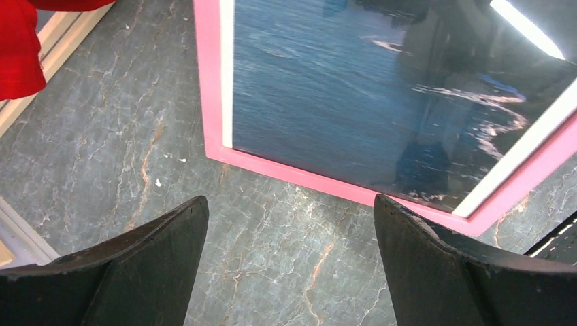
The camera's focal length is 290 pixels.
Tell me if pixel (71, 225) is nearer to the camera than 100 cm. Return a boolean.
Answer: true
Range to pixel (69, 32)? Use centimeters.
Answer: approximately 37.1 cm
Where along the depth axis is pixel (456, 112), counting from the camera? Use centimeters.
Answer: approximately 22.3 cm
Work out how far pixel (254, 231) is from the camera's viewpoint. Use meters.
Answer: approximately 0.380 m
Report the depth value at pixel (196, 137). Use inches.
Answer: approximately 14.9 in
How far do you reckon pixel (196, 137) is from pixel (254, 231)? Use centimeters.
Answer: approximately 14.2 cm
